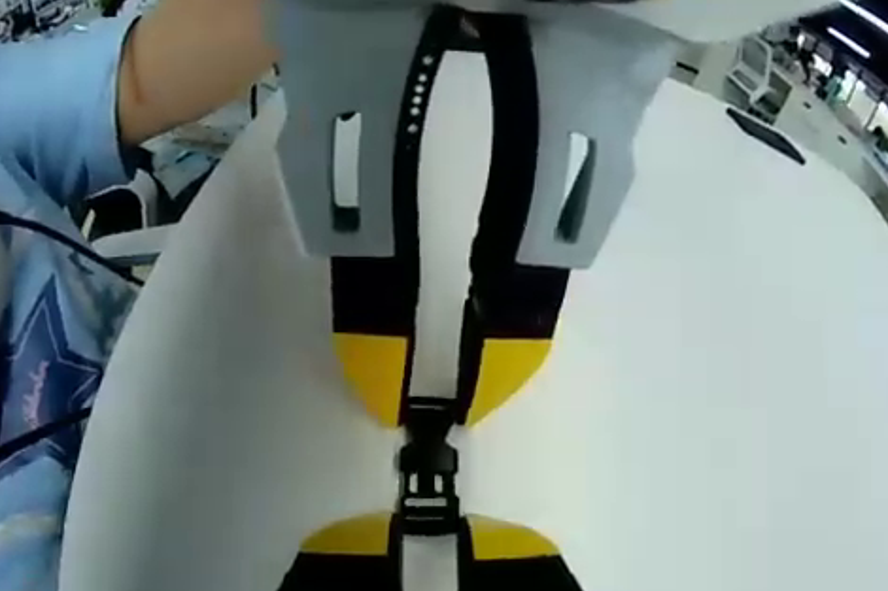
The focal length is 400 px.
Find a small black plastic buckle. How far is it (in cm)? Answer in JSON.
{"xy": [427, 461], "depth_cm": 12.7}
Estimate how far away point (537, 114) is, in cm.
6.9
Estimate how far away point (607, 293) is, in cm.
17.8
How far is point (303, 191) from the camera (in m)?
0.078
